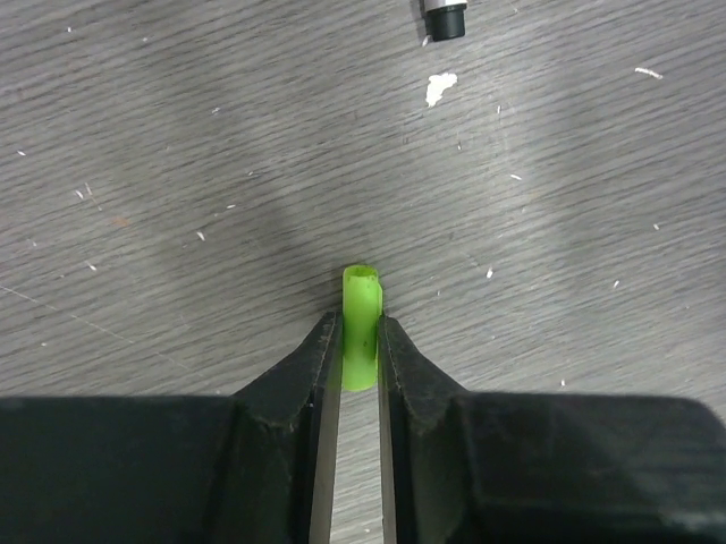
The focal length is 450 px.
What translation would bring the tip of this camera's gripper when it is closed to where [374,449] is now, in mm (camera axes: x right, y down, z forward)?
(7, 53, 27)

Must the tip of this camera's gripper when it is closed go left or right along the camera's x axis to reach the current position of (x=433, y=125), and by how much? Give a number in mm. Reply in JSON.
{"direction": "right", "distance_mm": 23}

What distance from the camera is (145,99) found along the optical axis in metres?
0.12

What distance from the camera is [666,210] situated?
0.496 ft

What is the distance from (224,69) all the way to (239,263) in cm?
5.6

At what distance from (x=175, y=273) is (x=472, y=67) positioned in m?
0.11

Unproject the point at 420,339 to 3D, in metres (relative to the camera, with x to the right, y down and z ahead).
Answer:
(0.020, 0.023, 0.159)

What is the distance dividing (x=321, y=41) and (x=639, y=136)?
4.05 inches

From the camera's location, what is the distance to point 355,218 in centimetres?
13.8

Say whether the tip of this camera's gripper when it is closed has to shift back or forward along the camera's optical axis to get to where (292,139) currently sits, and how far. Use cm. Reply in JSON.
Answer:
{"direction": "back", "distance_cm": 2.2}

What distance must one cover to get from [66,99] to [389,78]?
87 mm

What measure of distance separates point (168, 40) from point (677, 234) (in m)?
0.17

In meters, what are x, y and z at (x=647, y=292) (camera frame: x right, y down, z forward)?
(0.106, 0.007, 0.164)

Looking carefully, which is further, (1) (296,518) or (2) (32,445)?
(1) (296,518)

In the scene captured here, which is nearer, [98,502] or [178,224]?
[98,502]

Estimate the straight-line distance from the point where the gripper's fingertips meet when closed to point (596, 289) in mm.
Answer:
88

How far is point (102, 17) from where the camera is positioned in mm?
110

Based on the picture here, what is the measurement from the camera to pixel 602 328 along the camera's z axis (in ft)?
0.55

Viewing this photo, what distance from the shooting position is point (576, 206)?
0.15 metres

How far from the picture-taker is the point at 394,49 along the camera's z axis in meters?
0.12

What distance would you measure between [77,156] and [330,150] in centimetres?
7.0

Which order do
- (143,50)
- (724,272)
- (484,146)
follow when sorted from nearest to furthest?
(143,50) < (484,146) < (724,272)

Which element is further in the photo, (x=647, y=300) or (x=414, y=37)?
(x=647, y=300)

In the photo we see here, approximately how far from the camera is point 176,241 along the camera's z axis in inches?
5.28

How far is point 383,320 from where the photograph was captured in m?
0.14

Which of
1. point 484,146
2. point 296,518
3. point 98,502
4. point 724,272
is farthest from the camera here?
point 724,272

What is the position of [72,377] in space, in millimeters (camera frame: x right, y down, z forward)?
(-98, 35, 147)
